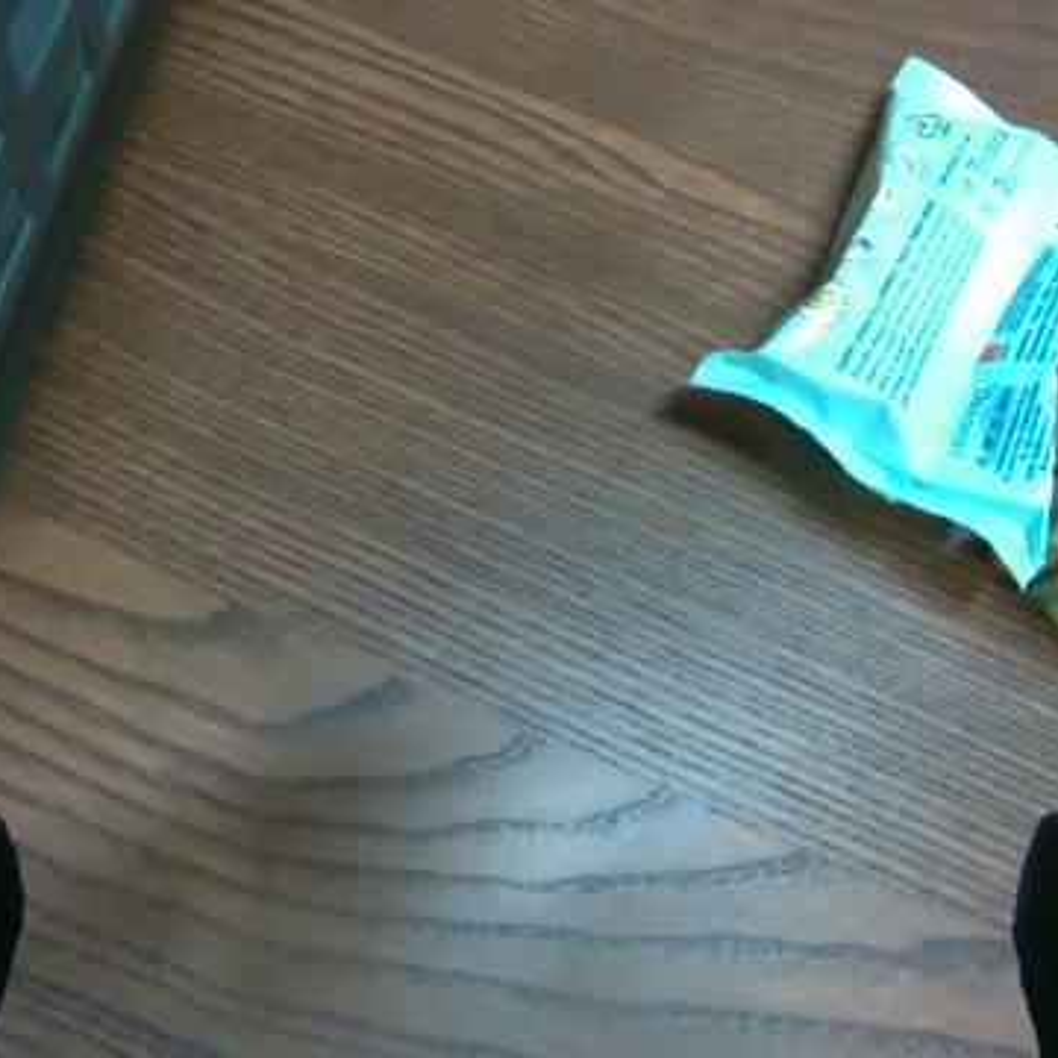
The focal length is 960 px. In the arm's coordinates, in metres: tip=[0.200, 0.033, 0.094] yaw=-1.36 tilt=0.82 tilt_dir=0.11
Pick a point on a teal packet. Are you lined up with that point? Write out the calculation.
Teal packet: pixel (1000, 239)
Going straight down, the gripper lands at: (440, 877)
Gap right in the picture ≈ 0.128 m
Gap up in the picture ≈ 0.146 m
Picture right, in the arm's axes = (cos(yaw), sin(yaw)) = (cos(-1.36), sin(-1.36)) = (0.209, -0.978)
Picture up, in the arm's axes = (-sin(yaw), cos(yaw)) = (0.978, 0.209)
Move = gap right · picture right + gap up · picture up = 0.128 · (0.209, -0.978) + 0.146 · (0.978, 0.209) = (0.170, -0.095) m
New position = tip + move = (0.200, 0.033) + (0.170, -0.095) = (0.370, -0.062) m
Distance to move = √(0.170² + (-0.095)²) = 0.195 m
Lined up (within 0.02 m)? 0.195 ≥ 0.02, so no
